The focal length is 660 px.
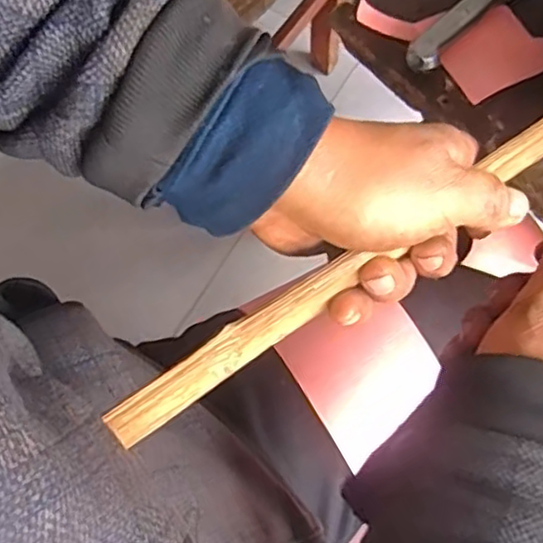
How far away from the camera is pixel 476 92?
45.3 centimetres

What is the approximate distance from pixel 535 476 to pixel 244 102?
0.201m

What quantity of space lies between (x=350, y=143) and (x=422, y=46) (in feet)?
0.702

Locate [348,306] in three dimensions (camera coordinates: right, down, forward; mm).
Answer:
(36, 16, 309)

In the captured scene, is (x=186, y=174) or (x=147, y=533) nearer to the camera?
(x=147, y=533)

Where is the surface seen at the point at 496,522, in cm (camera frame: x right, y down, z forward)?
(9.4, 10.4, 28.4)

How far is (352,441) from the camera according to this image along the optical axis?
0.487 meters

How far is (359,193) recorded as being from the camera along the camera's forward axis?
0.262 metres

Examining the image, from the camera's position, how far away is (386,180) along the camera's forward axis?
265 millimetres

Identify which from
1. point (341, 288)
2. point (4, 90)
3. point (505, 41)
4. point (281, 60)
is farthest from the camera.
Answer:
point (505, 41)

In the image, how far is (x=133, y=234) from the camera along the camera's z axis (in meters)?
1.099

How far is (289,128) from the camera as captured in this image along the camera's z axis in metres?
0.254

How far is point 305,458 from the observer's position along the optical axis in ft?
1.582

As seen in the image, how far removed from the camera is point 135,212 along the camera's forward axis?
108.9cm

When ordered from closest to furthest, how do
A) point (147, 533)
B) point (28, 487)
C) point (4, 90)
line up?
1. point (28, 487)
2. point (147, 533)
3. point (4, 90)

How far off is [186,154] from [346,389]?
0.885ft

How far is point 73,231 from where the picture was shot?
3.594 ft

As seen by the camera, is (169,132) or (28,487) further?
(169,132)

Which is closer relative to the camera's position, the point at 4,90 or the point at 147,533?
the point at 147,533

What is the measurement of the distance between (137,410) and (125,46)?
0.447 feet

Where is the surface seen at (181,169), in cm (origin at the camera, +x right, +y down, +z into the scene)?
(-3.6, -4.1, 26.2)

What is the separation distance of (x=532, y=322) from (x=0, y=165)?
0.925 meters
